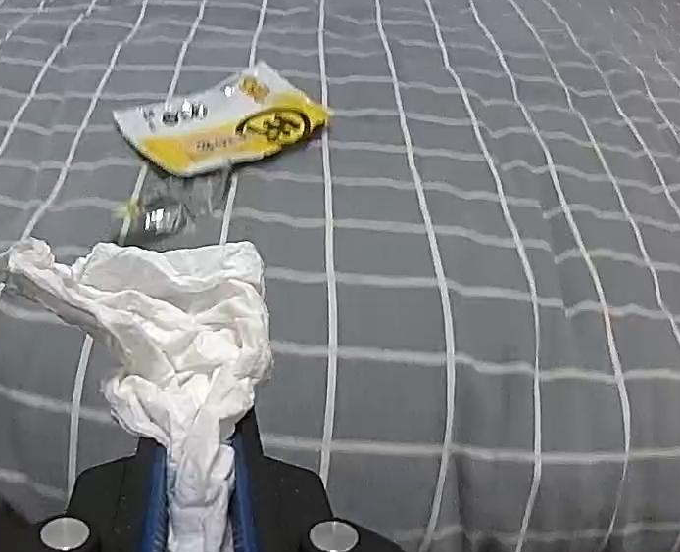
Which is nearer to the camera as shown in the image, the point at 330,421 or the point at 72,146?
the point at 330,421

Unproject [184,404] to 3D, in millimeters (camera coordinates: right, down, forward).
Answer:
(-29, 25, 111)

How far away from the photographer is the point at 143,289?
127mm

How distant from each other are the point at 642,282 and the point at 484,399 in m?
0.133

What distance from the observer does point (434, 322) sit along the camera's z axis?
25.4 centimetres

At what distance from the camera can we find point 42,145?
319 millimetres

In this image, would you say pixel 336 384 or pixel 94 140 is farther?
pixel 94 140

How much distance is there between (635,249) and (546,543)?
17.4 cm

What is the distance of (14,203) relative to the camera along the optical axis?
277 millimetres

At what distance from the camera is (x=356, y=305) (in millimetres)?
253

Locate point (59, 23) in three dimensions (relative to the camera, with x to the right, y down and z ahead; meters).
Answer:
(-0.219, -0.210, 0.422)

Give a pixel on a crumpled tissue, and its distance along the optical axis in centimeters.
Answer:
[190, 340], 12.2 centimeters

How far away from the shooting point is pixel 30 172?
300 mm

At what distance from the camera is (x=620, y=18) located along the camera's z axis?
0.605m

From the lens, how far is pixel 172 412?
10.9cm

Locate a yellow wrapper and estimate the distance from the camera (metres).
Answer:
(224, 124), 0.337 metres

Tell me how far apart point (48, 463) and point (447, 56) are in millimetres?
392

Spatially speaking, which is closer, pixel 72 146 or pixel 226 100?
pixel 72 146
